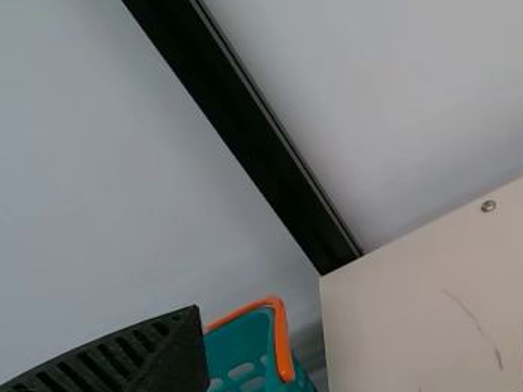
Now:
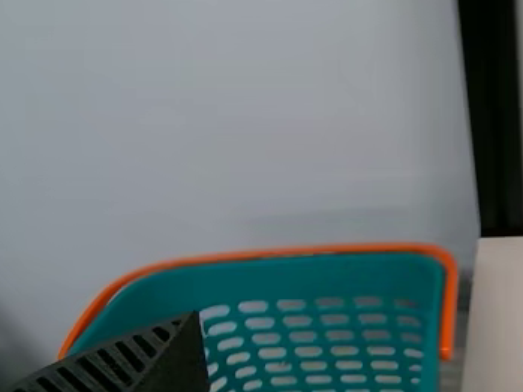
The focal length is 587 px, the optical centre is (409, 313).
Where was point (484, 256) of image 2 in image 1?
[327, 292]
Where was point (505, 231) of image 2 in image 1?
[340, 261]
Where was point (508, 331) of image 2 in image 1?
[360, 342]
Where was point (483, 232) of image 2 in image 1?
[321, 271]
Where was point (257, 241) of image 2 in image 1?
hidden
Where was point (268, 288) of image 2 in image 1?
out of view
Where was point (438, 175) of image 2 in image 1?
[268, 241]
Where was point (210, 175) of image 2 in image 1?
[75, 324]
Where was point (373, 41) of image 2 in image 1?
[155, 153]
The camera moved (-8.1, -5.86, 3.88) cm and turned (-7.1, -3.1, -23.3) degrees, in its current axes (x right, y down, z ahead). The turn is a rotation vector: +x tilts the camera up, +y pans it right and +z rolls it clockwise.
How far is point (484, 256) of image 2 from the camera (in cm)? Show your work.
In image 1: (327, 292)
Lens distortion: small
Corrected for the turn = (327, 292) rotated by (7.1, 3.1, 23.3) degrees = (387, 196)
Parallax in x = 387 - 484 = -97 px
Pixels from centre = 387 - 409 = -22 px
Depth = (focal length × move right - pixels from centre × move ahead) / parallax = (587 × (-8.1) - (-22) × 3.88) / (-97) = (-4754.7 - (-85.36)) / (-97) = -4669.34 / (-97) = 48.1 cm
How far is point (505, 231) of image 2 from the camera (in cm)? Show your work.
In image 1: (340, 261)
Lens distortion: small
Corrected for the turn = (340, 261) rotated by (7.1, 3.1, 23.3) degrees = (411, 172)
Parallax in x = 411 - 505 = -94 px
Pixels from centre = 411 - 409 = 2 px
Depth = (focal length × move right - pixels from centre × move ahead) / parallax = (587 × (-8.1) - 2 × 3.88) / (-94) = (-4754.7 - 7.76) / (-94) = -4762.46 / (-94) = 50.7 cm
